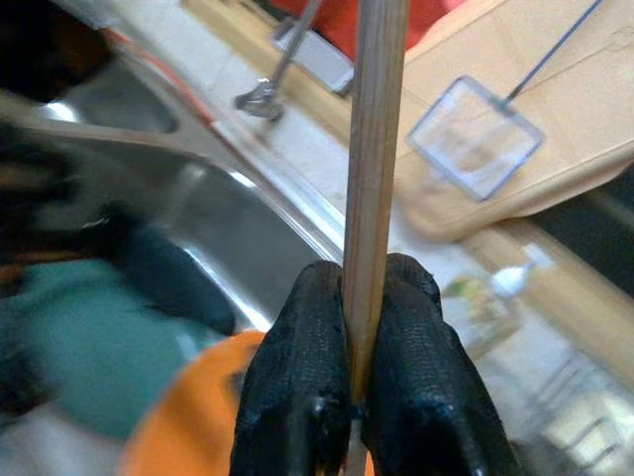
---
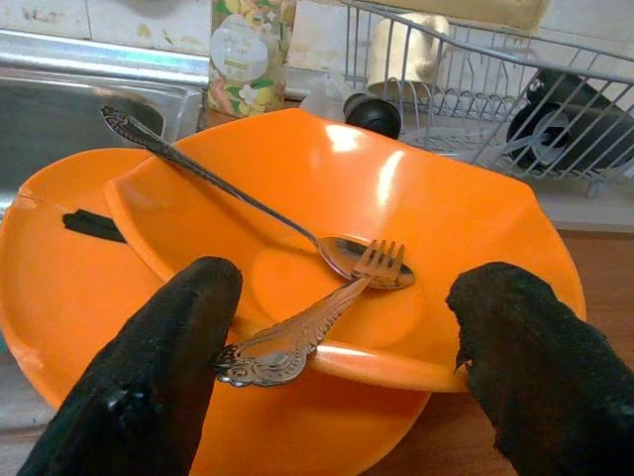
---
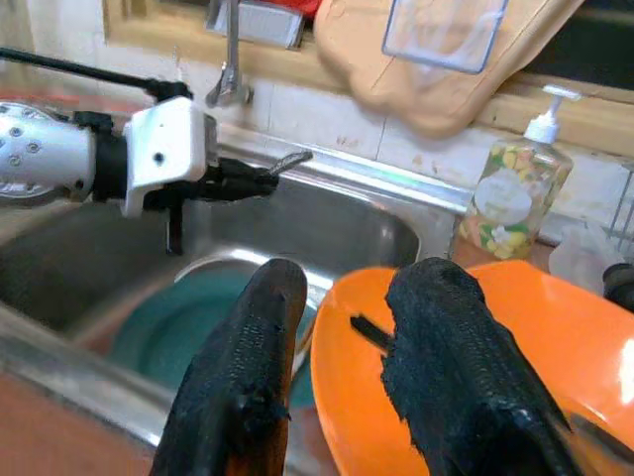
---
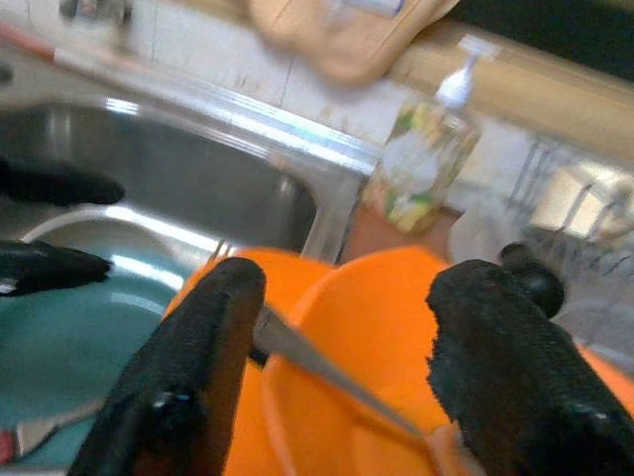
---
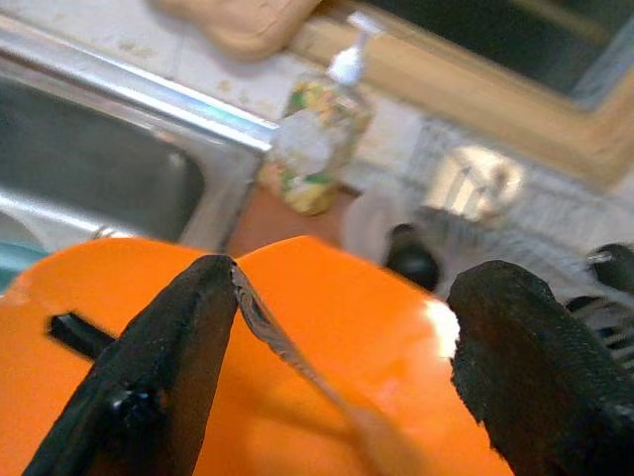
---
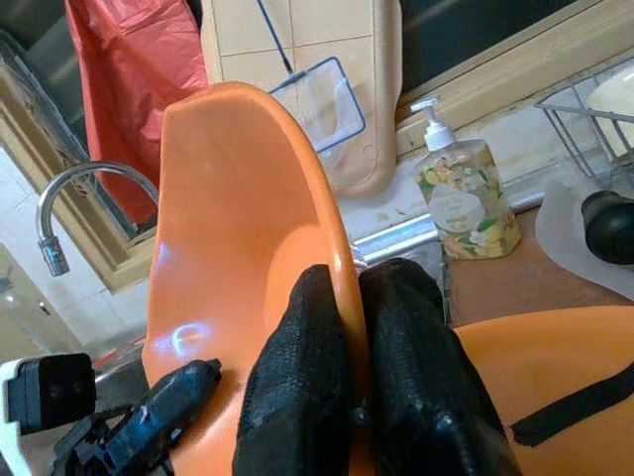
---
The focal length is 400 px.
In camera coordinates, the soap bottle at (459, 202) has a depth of 42.6cm.
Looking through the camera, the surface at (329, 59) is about 50.5cm away.
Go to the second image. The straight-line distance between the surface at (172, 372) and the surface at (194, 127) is 35.3cm.
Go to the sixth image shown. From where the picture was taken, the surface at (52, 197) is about 55.9cm away.
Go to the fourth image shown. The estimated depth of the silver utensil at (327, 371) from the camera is 16.7cm.
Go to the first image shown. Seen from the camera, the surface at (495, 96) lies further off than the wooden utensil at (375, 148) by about 42.4cm.
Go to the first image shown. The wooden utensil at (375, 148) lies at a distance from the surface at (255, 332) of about 25.9cm.
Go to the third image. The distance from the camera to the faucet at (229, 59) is 61.5cm.
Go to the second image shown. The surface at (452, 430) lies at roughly 16.5cm from the camera.
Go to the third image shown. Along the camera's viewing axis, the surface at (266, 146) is 65.1cm out.
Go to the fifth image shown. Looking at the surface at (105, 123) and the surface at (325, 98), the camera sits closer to the surface at (325, 98).
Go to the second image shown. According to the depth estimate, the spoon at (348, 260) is 21.6cm from the camera.
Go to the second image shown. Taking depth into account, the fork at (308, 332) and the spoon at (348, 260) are 11.0cm apart.
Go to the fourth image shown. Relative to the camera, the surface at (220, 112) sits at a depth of 52.3cm.
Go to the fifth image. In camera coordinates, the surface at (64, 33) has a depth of 47.8cm.
